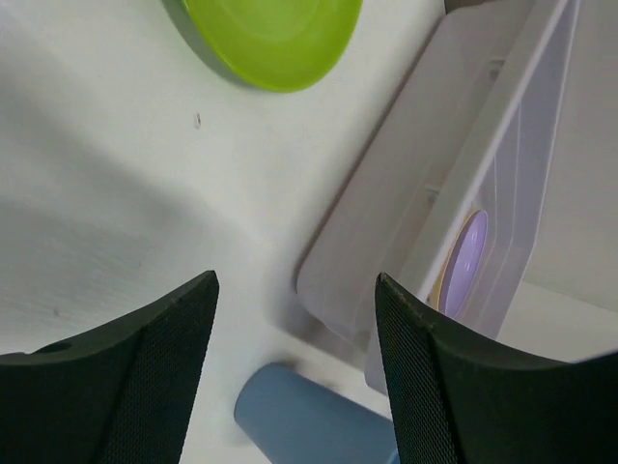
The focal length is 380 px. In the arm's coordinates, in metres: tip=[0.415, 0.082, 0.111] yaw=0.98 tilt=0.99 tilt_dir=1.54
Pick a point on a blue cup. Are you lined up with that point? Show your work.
Blue cup: at (296, 420)
Spot straight below the gripper: (158, 221)
Offset right in the picture ≈ 0.051 m
Offset up in the picture ≈ -0.160 m
Picture right, in the arm's axes = (cos(yaw), sin(yaw)) = (cos(0.98), sin(0.98)) = (0.557, 0.830)
Picture up, in the arm's axes = (-sin(yaw), cos(yaw)) = (-0.830, 0.557)
Move = offset right × picture right + offset up × picture up = 0.051 × (0.557, 0.830) + (-0.160) × (-0.830, 0.557) = (0.161, -0.047) m
Target = tip + move = (0.415, 0.082) + (0.161, -0.047) = (0.576, 0.035) m
Distance to move = √(0.161² + (-0.047)²) = 0.168 m
Lined up (within 0.02 m)? 0.168 ≥ 0.02, so no
